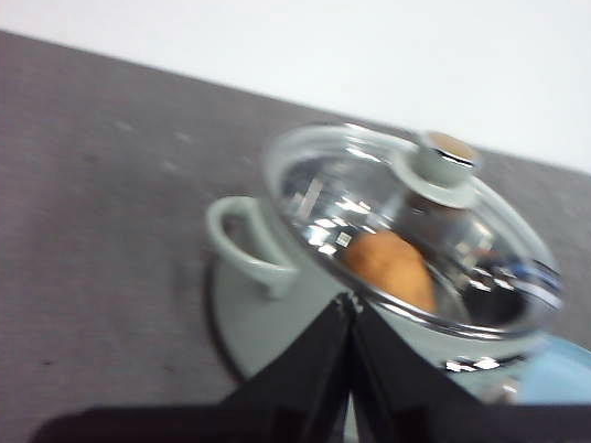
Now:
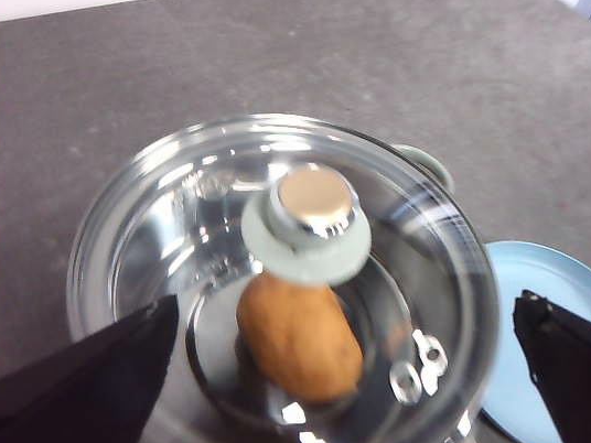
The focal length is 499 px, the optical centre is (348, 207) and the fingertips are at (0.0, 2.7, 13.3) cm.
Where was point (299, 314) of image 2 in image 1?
[397, 257]
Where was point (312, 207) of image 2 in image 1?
[447, 149]
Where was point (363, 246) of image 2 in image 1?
[470, 199]
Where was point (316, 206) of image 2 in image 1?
[451, 149]
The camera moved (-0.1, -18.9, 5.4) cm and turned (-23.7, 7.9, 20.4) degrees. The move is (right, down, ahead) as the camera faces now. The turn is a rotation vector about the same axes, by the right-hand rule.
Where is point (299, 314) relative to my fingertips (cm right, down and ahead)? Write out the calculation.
Match in image 1: (397, 257)
Lens distortion: small
Corrected for the turn = (397, 257) rotated by (23.7, -7.9, -20.4) degrees = (306, 41)
Shift in y = 41 - 314 = -273 px
Pixels from centre = 41 - 207 = -166 px
Depth = (focal length × move down - pixels from centre × move ahead) / shift = (499 × (-18.9) - (-166) × 5.4) / (-273) = (-9431.1 - (-896.4)) / (-273) = -8534.7 / (-273) = 31.3 cm
Right of the camera = (x - centre x) × depth / focal length = (299 - 348) × 31.3 / 499 = -3.1 cm
Down from the camera = (y - centre y) × depth / focal length = (314 - 207) × 31.3 / 499 = 6.7 cm
From the fingertips = (right, down, depth) - fingertips = (-3.1, 6.7, 31.3) - (0.0, 2.7, 13.3) = (-3.1, 4.0, 18.0) cm
Between the fingers? no
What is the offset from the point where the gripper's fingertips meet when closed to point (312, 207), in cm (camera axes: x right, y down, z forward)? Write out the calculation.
Match in image 1: (447, 149)
Lens distortion: small
Corrected for the turn = (447, 149) rotated by (23.7, -7.9, -20.4) degrees = (317, -102)
Shift in y = -102 - 207 = -309 px
Pixels from centre = -102 - 207 = -309 px
Depth = (focal length × move down - pixels from centre × move ahead) / shift = (499 × (-18.9) - (-309) × 5.4) / (-309) = (-9431.1 - (-1668.6)) / (-309) = -7762.5 / (-309) = 25.1 cm
Right of the camera = (x - centre x) × depth / focal length = (312 - 348) × 25.1 / 499 = -1.8 cm
Down from the camera = (y - centre y) × depth / focal length = (207 - 207) × 25.1 / 499 = 0.0 cm
From the fingertips = (right, down, depth) - fingertips = (-1.8, 0.0, 25.1) - (0.0, 2.7, 13.3) = (-1.8, -2.7, 11.8) cm
Between the fingers? no
